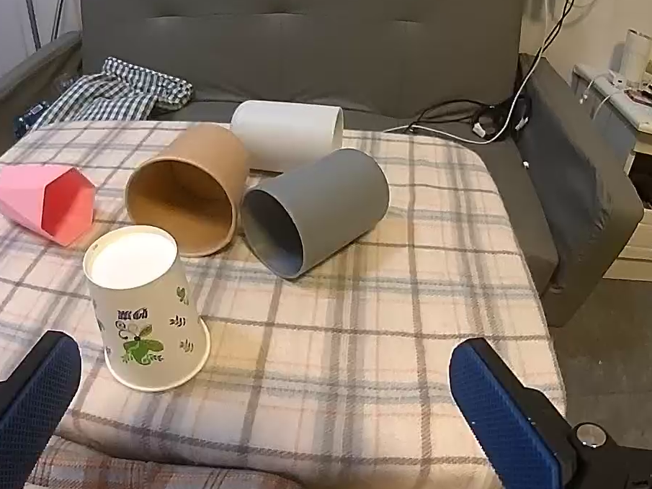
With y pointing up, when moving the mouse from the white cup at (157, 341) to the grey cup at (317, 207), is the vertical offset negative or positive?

positive

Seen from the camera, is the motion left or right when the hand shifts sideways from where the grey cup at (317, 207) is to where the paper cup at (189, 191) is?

left

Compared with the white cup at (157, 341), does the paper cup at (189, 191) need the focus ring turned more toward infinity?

yes

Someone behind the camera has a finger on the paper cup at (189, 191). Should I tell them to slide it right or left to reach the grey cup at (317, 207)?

right

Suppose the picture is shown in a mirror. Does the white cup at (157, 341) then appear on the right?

yes

